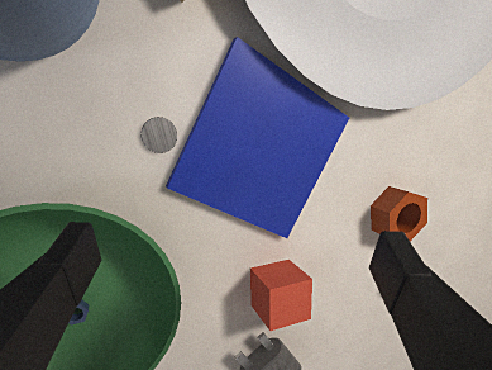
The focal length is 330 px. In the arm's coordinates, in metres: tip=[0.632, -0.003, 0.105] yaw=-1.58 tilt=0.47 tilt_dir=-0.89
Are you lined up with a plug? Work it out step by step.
Plug: pixel (270, 368)
Spot straight below the gripper: (188, 196)
Offset right in the image ≈ 0.057 m
Offset up in the image ≈ -0.133 m
Image right, in the arm's axes = (cos(yaw), sin(yaw)) = (cos(-1.58), sin(-1.58)) = (-0.009, -1.000)
Image up, in the arm's axes = (-sin(yaw), cos(yaw)) = (1.000, -0.009)
Move = offset right · image right + offset up · image up = 0.057 · (-0.009, -1.000) + (-0.133) · (1.000, -0.009) = (-0.134, -0.056) m
Goal = tip + move = (0.632, -0.003) + (-0.134, -0.056) = (0.498, -0.059) m
Distance to move = √((-0.134)² + (-0.056)²) = 0.145 m
Lined up (within 0.02 m)? 0.145 ≥ 0.02, so no
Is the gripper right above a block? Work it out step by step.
Block: pixel (281, 294)
Spot straight below the gripper: (188, 196)
Offset right in the image ≈ 0.055 m
Offset up in the image ≈ -0.064 m
Image right, in the arm's axes = (cos(yaw), sin(yaw)) = (cos(-1.58), sin(-1.58)) = (-0.009, -1.000)
Image up, in the arm's axes = (-sin(yaw), cos(yaw)) = (1.000, -0.009)
Move = offset right · image right + offset up · image up = 0.055 · (-0.009, -1.000) + (-0.064) · (1.000, -0.009) = (-0.064, -0.054) m
Goal = tip + move = (0.632, -0.003) + (-0.064, -0.054) = (0.568, -0.057) m
Distance to move = √((-0.064)² + (-0.054)²) = 0.084 m
Lined up (within 0.02 m)? 0.084 ≥ 0.02, so no
